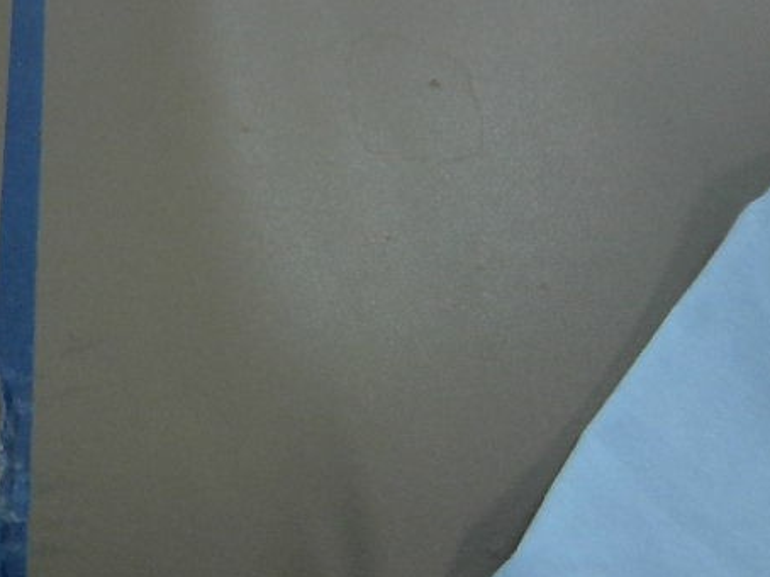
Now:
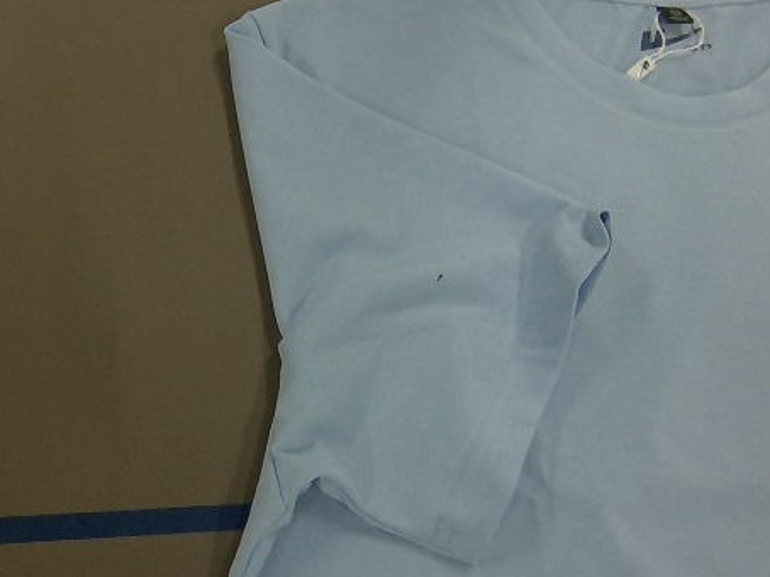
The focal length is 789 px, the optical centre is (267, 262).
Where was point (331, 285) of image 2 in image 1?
out of view
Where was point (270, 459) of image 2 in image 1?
out of view
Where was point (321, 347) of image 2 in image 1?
out of view
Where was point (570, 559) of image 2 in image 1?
out of view
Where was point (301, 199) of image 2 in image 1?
out of view
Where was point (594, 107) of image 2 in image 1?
out of view
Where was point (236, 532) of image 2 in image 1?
out of view
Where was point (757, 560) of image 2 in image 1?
out of view
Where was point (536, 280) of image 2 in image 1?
out of view
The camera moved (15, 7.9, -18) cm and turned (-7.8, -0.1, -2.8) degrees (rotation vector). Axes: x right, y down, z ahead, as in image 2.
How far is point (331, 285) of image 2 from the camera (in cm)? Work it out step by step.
In image 1: out of view, so can't triangulate
Depth by eye ≈ 35.1 cm
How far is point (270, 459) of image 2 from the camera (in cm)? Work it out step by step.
In image 1: out of view, so can't triangulate
Depth by eye ≈ 32.0 cm
